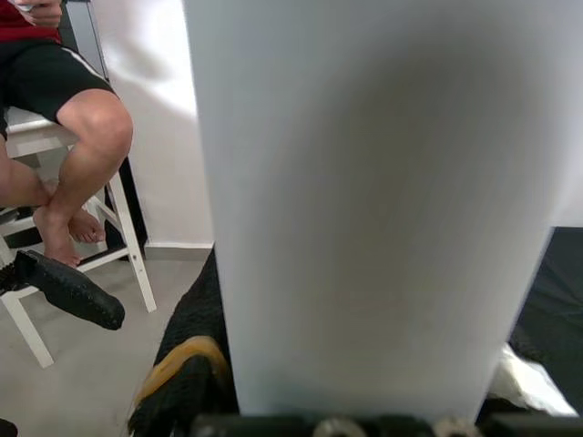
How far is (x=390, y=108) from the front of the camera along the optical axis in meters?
0.044

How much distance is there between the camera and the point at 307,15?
0.041 m

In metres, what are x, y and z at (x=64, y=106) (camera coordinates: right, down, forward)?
(-0.484, -0.232, 0.782)

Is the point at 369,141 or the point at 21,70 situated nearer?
the point at 369,141

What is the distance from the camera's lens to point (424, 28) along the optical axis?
4.0 centimetres

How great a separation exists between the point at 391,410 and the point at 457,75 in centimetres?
5.6

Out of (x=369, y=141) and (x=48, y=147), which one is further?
(x=48, y=147)

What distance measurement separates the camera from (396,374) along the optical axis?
0.062 meters

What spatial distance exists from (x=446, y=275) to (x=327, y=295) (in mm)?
18

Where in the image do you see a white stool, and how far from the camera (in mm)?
[130,238], 1078 mm

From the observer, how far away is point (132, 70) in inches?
40.97

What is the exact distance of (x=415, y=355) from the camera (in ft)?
0.199

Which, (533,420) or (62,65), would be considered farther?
(62,65)

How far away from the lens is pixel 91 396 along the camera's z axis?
86.2 cm

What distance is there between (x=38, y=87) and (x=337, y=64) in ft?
3.173

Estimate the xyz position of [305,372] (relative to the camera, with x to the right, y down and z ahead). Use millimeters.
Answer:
(3, 28, 65)

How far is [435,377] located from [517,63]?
0.164 feet

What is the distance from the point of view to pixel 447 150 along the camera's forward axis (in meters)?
0.046
